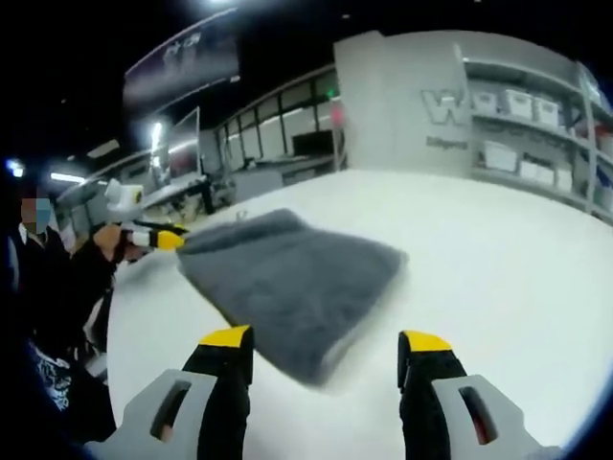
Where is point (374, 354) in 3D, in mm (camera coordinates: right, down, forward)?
(46, 95, 144)

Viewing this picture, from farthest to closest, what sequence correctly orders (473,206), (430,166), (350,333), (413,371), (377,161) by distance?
(377,161) → (430,166) → (473,206) → (350,333) → (413,371)

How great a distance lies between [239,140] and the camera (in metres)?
4.61

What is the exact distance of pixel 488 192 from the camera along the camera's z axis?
1.713 ft

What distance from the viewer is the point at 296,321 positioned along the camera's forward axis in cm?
16.1

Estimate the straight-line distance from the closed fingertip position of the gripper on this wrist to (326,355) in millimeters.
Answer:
28

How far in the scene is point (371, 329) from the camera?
6.63 inches

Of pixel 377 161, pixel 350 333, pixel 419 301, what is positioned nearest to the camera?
pixel 350 333

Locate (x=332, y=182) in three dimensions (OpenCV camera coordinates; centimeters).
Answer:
(5.8, -22.6, 79.9)

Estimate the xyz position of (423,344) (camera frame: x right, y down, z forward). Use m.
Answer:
(0.051, 0.051, 0.079)

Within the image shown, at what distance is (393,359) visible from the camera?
5.31 inches

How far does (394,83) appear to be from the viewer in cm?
191.0

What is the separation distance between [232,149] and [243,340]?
583.4cm

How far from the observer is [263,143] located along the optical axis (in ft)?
14.36

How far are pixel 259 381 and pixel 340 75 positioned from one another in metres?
3.21

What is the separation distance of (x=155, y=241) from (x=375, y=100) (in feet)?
9.21

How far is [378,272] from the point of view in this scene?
0.676 ft

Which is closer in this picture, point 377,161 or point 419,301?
point 419,301

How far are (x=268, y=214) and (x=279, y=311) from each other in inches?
8.09

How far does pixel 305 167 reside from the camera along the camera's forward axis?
2396 millimetres

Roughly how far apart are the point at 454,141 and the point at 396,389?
2665 millimetres

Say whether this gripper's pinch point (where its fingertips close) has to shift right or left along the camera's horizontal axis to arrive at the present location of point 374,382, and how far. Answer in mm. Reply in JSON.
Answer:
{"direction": "right", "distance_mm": 31}

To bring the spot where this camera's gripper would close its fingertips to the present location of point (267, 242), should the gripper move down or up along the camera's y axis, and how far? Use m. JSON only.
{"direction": "up", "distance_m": 0.049}

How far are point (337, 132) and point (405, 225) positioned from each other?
8.476ft

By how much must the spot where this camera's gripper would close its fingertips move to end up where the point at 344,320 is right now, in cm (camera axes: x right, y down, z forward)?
(1.0, 1.1, 2.8)

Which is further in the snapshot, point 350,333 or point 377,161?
point 377,161
